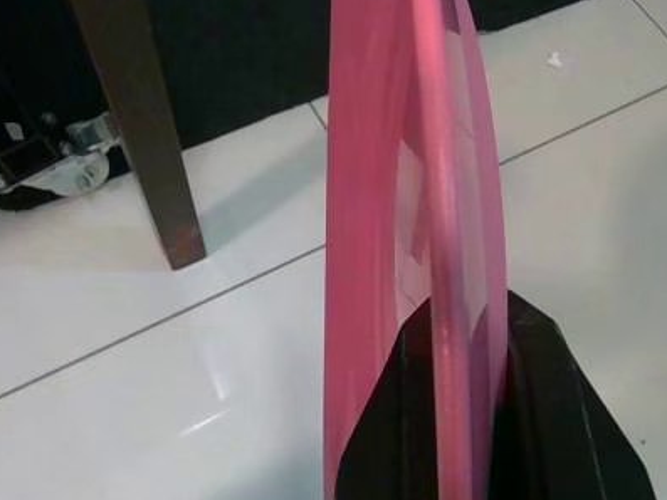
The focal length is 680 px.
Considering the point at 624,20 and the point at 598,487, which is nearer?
the point at 598,487

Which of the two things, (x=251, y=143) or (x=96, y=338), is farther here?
(x=251, y=143)

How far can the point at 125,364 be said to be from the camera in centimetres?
71.6

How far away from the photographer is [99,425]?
2.267 feet

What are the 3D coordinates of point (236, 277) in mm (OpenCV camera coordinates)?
(-106, 30, 761)

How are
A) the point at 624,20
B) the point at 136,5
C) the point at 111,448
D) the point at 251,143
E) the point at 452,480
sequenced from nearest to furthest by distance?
the point at 452,480, the point at 136,5, the point at 111,448, the point at 251,143, the point at 624,20

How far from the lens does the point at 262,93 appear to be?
33.77 inches

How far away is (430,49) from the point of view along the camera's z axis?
6.1cm

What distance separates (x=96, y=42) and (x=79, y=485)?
1.433 ft

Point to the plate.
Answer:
(409,153)

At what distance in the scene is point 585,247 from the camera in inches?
31.69

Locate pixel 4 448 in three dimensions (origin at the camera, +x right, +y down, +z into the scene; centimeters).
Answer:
(-31.4, 19.1, 67.8)

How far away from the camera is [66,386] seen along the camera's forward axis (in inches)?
27.74

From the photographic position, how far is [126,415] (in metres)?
0.696

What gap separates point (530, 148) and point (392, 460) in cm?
84.1

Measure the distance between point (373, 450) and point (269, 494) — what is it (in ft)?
2.107

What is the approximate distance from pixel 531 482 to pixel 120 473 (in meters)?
0.675

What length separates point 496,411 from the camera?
8.0 centimetres
